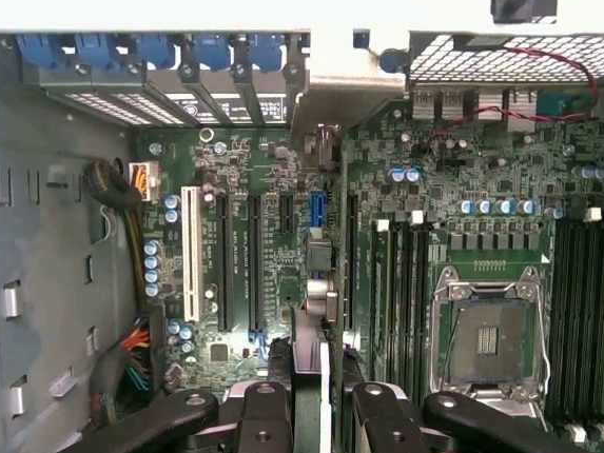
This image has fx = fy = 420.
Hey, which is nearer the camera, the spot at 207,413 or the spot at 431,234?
The spot at 207,413
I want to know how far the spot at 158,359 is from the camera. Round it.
~0.26 m
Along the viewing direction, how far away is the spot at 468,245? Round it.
~0.27 m
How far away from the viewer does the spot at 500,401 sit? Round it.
~0.28 m
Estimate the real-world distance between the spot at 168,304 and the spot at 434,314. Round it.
~0.18 m
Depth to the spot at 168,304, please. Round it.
~0.27 m
